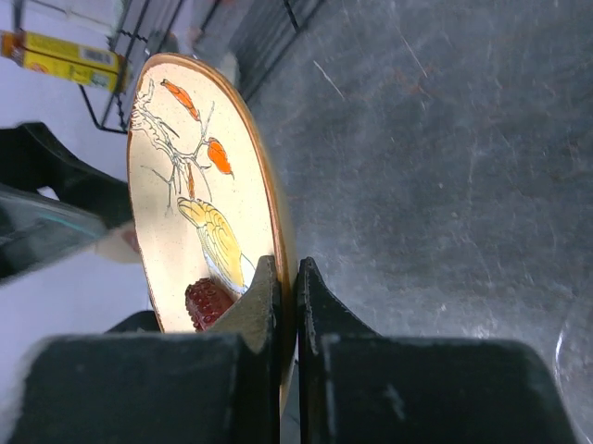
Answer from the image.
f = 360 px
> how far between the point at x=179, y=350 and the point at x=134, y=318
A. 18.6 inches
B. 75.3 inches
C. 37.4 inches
A.
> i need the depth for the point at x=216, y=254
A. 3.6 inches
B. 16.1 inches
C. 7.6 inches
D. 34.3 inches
C.
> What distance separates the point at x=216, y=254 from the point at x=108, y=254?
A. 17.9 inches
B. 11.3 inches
A.
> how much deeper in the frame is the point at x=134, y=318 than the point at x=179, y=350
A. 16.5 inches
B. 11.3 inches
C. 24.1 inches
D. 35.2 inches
A.
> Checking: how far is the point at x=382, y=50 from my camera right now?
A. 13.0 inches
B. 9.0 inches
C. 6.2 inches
A.
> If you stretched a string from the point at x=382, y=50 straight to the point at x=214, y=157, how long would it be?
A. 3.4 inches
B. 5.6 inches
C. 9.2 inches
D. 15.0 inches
C.
